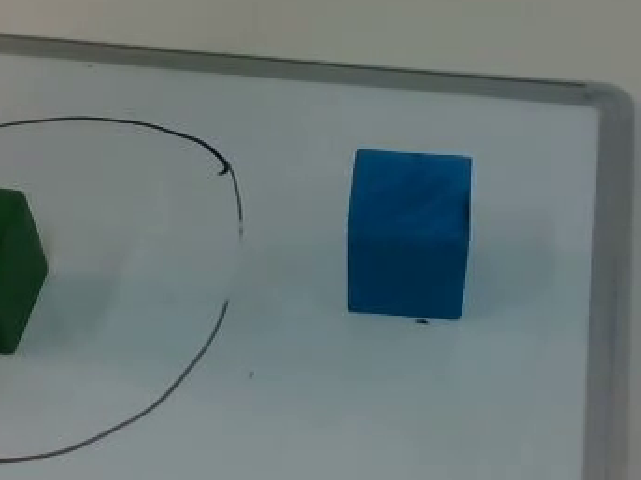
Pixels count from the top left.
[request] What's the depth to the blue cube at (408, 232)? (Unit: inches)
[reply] 17.6in
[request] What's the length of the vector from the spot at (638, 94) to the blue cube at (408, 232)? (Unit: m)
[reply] 0.200m
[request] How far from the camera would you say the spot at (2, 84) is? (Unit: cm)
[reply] 60.3cm
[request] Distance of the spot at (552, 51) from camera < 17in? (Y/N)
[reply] N
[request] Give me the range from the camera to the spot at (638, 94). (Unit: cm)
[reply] 58.5cm
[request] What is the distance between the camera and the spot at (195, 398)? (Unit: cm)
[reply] 45.4cm
